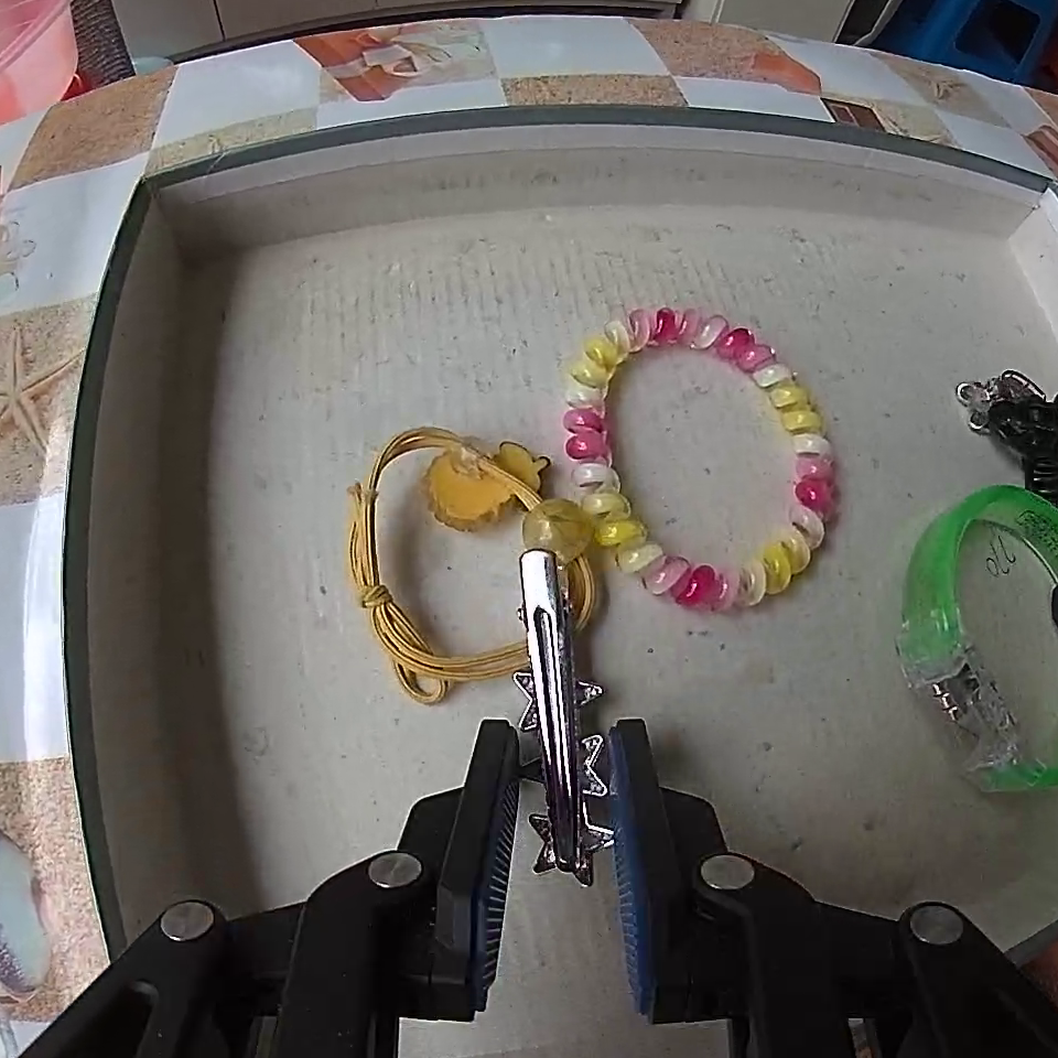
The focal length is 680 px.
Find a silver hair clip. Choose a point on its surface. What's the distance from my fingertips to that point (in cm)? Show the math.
Where the fingertips would meet: at (564, 743), depth ≈ 13.1 cm
Silver hair clip: at (554, 690), depth ≈ 12.7 cm
Ahead = object depth - fingertip depth = 12.7 - 13.1 = -0.4 cm
Right of the fingertips ≈ -0.2 cm
Down from the fingertips ≈ -1.1 cm
Distance = √(ahead² + right² + down²) = √((-0.4)² + (-0.2)² + (-1.1)²) = 1.2 cm
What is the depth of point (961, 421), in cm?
16.6
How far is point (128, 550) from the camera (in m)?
0.12
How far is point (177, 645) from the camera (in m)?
0.13
